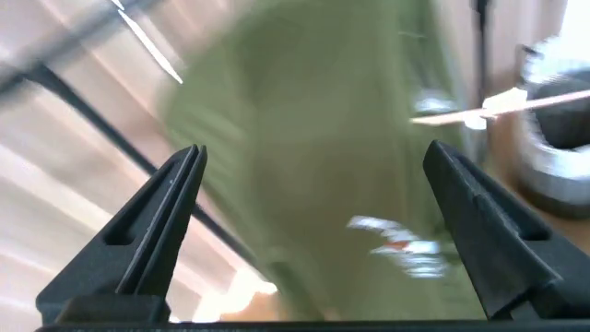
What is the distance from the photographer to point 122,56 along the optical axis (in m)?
0.68

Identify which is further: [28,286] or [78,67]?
[28,286]

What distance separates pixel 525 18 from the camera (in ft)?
3.58

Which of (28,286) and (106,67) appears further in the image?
(28,286)

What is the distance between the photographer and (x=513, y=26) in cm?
108.8

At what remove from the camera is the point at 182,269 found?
115.1cm

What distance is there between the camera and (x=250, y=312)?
1289 mm

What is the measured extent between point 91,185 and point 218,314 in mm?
829

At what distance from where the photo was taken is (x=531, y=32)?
1145 mm

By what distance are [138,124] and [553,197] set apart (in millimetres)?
1192

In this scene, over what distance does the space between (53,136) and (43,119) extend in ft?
0.15

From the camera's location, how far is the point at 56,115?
2.356 feet

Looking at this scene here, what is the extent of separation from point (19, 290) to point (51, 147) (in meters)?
0.53

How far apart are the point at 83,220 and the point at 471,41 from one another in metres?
1.39

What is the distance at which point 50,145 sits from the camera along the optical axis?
733mm

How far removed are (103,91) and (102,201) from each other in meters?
0.33

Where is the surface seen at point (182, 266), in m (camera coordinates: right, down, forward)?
(-0.417, 0.380, 1.146)

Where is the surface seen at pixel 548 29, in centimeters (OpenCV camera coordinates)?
(100.3, -54.3, 117.1)

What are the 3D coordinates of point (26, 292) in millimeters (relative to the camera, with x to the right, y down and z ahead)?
(-836, 394, 938)

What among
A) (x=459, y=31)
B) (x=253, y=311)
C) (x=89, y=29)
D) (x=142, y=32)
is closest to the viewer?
(x=89, y=29)

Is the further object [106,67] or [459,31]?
[459,31]

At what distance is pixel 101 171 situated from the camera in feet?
2.73

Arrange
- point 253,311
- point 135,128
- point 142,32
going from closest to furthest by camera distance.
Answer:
point 142,32 → point 135,128 → point 253,311
